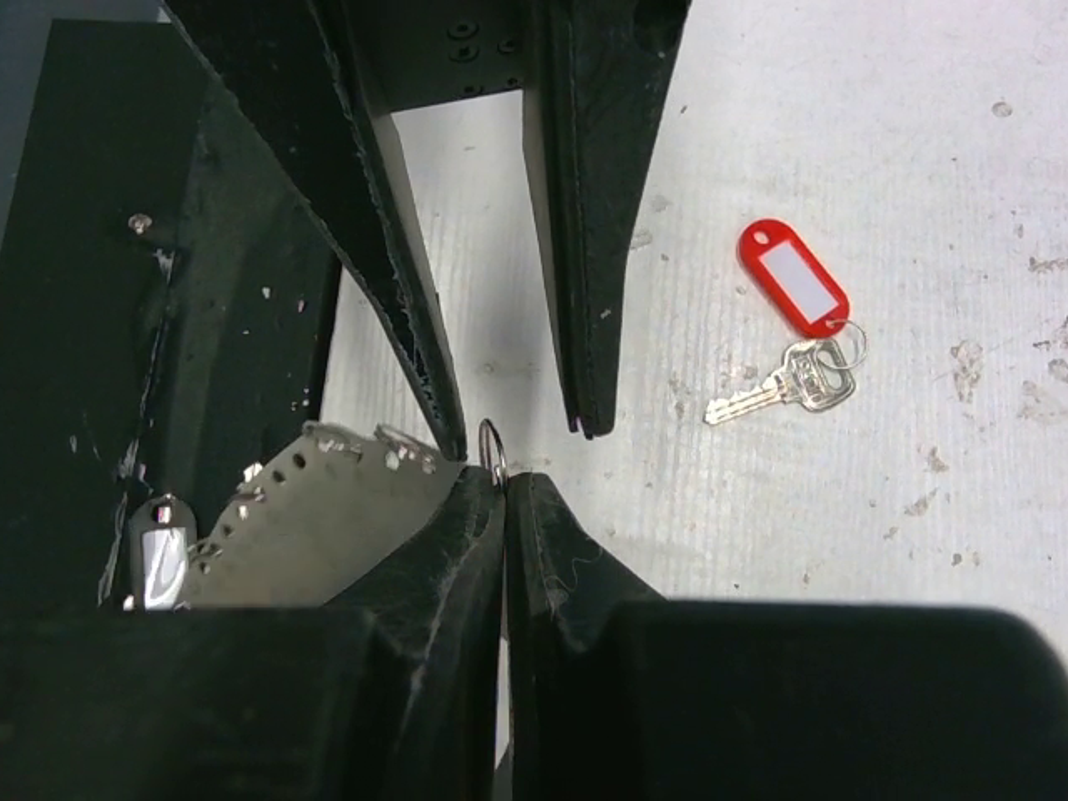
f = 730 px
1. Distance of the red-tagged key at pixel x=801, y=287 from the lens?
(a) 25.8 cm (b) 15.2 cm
a
